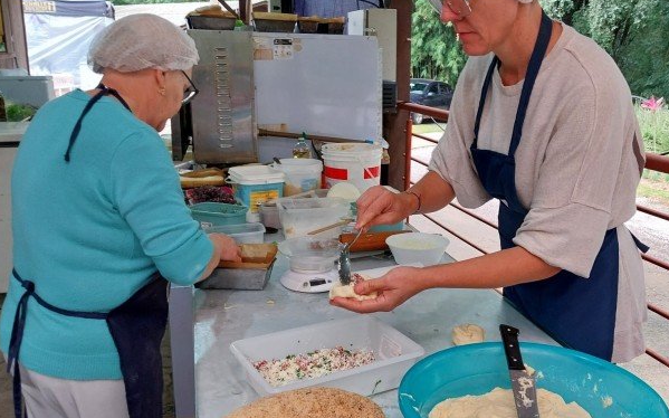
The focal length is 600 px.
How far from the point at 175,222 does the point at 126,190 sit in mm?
152

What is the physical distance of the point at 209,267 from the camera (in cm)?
193

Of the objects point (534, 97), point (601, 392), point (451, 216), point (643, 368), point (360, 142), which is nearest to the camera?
point (601, 392)

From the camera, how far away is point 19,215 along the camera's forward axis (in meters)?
1.75

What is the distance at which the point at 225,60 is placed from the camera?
372cm

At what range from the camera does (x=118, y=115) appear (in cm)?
166

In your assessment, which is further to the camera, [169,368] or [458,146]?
[169,368]

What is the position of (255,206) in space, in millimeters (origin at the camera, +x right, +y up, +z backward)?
(-372, 12, -2861)

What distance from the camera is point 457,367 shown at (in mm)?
1339

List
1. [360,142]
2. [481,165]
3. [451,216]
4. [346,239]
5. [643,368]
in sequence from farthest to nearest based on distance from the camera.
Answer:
[451,216]
[643,368]
[360,142]
[346,239]
[481,165]

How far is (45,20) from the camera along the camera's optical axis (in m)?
19.1

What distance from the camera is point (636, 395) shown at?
1.19 metres

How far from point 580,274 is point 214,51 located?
2.84 m

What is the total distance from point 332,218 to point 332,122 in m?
1.56

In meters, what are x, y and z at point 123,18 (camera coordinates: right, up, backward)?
(-0.64, 0.58, -1.90)

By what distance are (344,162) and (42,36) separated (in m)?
19.3

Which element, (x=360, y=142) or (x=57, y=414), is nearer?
(x=57, y=414)

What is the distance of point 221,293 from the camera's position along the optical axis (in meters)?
2.09

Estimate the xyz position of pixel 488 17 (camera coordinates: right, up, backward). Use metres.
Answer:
(0.40, 0.49, -1.54)

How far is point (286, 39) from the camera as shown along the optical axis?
12.7 feet

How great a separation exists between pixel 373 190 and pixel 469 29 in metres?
0.68

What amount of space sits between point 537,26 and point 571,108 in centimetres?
29

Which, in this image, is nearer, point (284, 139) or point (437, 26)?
point (284, 139)
